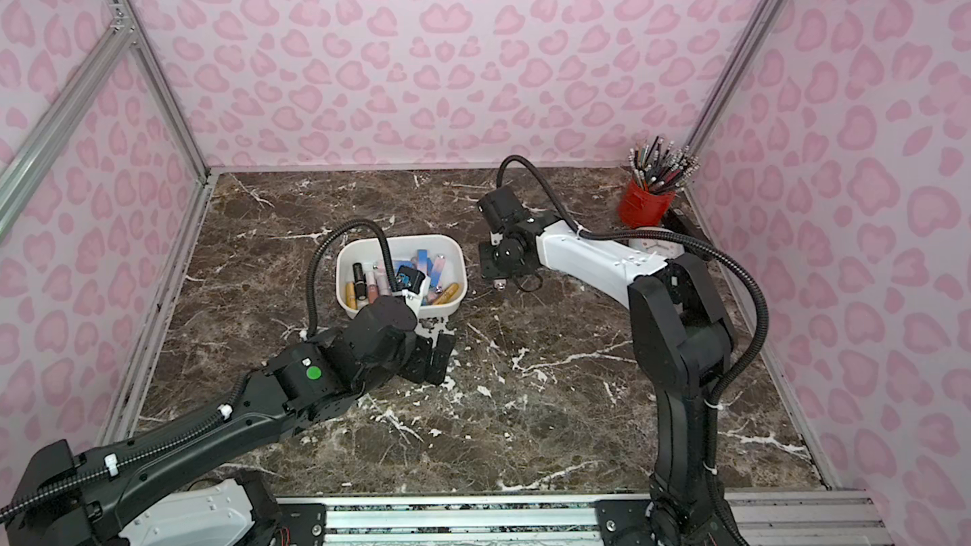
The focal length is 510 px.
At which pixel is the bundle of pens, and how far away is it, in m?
(658, 167), 1.047 m
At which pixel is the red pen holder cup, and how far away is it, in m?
(638, 208), 1.055 m
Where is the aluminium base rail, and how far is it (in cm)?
(771, 530), 76.1 cm
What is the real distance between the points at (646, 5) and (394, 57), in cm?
49.9
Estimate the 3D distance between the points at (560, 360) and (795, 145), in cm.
58.8
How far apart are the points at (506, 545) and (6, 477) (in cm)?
71.0
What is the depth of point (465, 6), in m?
0.976
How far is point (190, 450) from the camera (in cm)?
45.5
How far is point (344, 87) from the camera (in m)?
1.114
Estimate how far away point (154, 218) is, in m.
1.089
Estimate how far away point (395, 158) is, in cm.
126.9
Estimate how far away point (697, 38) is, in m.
1.025
